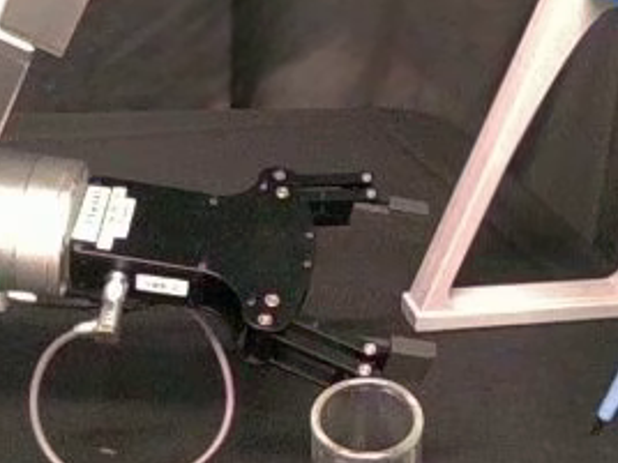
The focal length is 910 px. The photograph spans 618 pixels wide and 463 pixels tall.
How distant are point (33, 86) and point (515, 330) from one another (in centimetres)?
46.5

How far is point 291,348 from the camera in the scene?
1.168 feet

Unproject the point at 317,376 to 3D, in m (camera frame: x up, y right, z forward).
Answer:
(-0.058, 0.003, 0.363)

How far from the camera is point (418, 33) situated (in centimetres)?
84.5

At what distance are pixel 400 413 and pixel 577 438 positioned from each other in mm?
363

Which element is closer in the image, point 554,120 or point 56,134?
point 56,134

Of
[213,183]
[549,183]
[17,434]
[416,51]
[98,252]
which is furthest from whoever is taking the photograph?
[549,183]

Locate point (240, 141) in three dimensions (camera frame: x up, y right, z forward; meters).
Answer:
(0.076, -0.058, 0.766)

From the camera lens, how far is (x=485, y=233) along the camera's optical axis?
65.9 centimetres

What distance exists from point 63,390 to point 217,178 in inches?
11.16

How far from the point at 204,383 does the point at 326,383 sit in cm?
12.3

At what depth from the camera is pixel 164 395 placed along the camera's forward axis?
18.14 inches

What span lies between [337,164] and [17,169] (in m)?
0.416

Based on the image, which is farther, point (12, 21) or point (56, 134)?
point (56, 134)

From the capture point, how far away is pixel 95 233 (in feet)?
1.176

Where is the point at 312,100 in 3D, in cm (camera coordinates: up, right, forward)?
(12.5, 0.3, 86.2)

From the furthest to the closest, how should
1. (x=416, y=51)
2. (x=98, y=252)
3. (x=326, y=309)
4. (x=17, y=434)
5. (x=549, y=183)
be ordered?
1. (x=549, y=183)
2. (x=416, y=51)
3. (x=326, y=309)
4. (x=17, y=434)
5. (x=98, y=252)

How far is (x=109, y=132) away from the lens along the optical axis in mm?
763

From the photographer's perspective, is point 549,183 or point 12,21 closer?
point 12,21

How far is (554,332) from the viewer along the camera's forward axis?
55.6cm

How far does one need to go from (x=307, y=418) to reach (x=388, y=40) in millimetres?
479

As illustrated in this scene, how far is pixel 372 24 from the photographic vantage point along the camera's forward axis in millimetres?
832

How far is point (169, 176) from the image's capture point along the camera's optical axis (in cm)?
70.2
